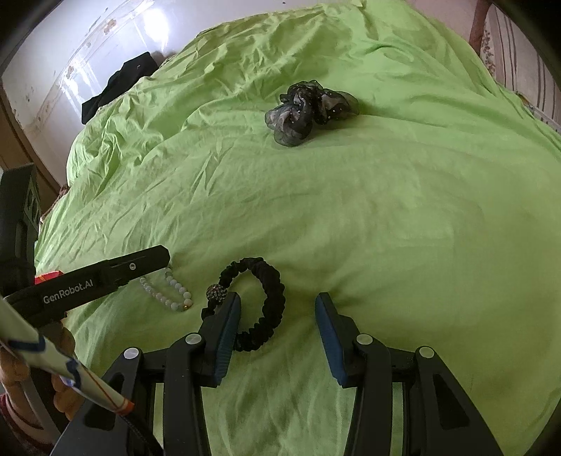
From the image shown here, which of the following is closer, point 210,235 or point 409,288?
point 409,288

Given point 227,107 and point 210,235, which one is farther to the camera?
point 227,107

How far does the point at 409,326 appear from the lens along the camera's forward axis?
0.280 ft

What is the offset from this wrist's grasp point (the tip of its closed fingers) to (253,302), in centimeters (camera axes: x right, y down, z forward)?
(-1.5, -0.1, -0.5)

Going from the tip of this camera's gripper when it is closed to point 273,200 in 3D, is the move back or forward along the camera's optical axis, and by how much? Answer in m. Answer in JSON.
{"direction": "forward", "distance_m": 0.041}

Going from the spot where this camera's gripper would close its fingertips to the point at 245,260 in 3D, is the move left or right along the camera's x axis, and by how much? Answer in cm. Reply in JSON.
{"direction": "left", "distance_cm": 2.1}

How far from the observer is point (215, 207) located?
0.19m

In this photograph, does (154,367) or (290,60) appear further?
(290,60)

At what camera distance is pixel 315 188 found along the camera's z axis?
164 millimetres

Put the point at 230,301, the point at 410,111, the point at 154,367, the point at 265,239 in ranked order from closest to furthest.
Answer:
the point at 154,367, the point at 230,301, the point at 265,239, the point at 410,111

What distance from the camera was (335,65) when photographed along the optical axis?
0.793 feet

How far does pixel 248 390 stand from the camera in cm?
9.1

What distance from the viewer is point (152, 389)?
60 millimetres

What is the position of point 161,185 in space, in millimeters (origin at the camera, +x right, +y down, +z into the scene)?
(-153, -75, 252)

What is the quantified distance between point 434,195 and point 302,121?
14.7 cm

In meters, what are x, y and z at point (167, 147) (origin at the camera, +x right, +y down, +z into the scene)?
(-0.182, -0.158, 0.303)

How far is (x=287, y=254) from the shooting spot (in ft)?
0.45

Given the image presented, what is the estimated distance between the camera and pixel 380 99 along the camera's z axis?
0.642ft

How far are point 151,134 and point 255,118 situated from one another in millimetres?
228

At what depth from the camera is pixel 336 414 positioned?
0.238 feet

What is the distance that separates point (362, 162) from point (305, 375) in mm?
166

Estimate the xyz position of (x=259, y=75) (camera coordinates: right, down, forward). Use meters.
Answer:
(-0.026, -0.257, 0.260)

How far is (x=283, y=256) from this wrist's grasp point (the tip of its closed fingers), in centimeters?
2.9

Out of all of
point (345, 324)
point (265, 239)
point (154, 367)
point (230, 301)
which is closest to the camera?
point (154, 367)

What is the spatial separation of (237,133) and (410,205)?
0.807 feet

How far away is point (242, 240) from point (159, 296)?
0.256 feet

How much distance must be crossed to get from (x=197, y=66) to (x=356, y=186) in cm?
35.4
